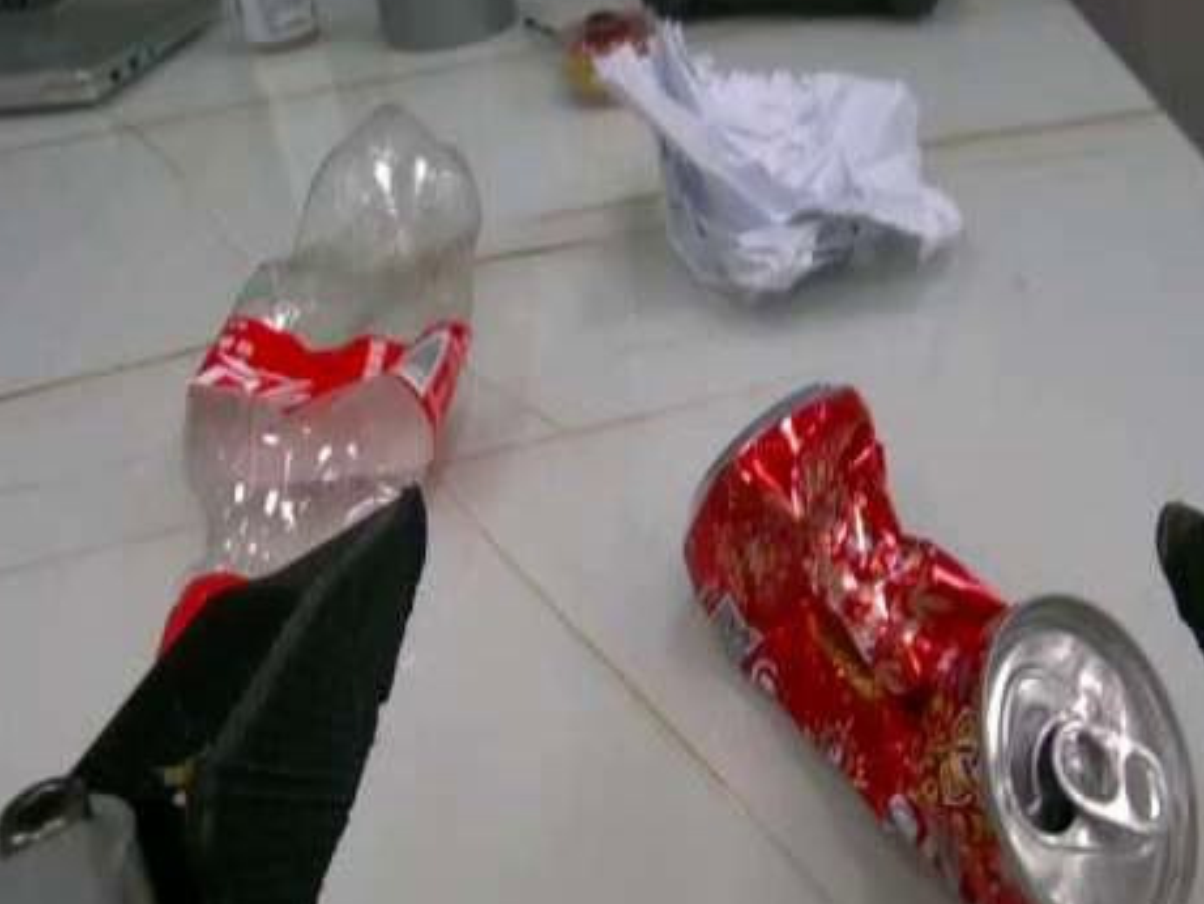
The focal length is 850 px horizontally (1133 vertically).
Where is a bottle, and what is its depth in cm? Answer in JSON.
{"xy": [327, 377], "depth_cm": 29.0}
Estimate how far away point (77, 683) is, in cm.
24.5
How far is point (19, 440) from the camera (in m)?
0.331
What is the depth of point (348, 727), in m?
0.097
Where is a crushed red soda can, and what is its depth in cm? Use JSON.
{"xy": [1006, 735], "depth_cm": 16.7}
